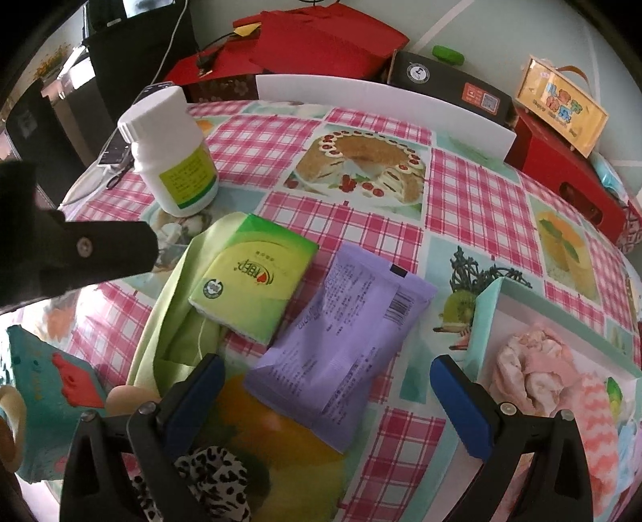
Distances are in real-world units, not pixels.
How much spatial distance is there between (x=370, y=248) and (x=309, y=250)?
0.155 feet

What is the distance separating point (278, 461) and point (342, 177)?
0.20m

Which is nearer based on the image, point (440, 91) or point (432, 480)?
point (432, 480)

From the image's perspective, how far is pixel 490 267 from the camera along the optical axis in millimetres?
155

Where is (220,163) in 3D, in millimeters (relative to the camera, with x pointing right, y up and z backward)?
(-103, 118, -207)

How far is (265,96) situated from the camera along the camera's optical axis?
310 mm

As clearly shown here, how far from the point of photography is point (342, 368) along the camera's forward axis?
10.8cm

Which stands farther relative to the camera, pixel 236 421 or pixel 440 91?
pixel 440 91

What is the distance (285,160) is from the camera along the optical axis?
0.20 meters

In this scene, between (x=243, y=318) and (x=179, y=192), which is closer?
(x=243, y=318)

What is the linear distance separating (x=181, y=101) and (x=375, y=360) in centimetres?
19.4

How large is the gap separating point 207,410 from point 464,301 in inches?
6.17

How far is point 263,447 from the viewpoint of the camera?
0.339 ft

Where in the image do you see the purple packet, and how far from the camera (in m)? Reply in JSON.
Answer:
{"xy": [341, 341], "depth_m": 0.117}

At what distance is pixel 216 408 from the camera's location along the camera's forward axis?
0.367 ft

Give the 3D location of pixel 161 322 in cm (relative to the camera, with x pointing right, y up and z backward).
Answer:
(-9.1, -2.2, -11.3)

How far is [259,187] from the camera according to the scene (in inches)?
7.44

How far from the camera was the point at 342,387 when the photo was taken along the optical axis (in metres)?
0.10
